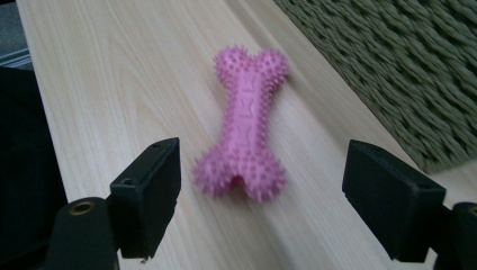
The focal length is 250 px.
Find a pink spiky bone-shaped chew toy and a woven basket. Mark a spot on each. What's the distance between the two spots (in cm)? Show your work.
Pink spiky bone-shaped chew toy: pixel (239, 162), depth ~ 15.0 cm
Woven basket: pixel (398, 44), depth ~ 15.3 cm
Difference across the image ~ 12.5 cm
Depth difference = 15.3 - 15.0 = 0.3 cm
Distance = sqrt(difference across the image**2 + depth difference**2) = sqrt(12.5**2 + 0.3**2) = 12.5 cm
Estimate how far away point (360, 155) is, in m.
0.09
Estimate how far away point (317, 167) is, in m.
0.18
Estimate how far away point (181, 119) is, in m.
0.20
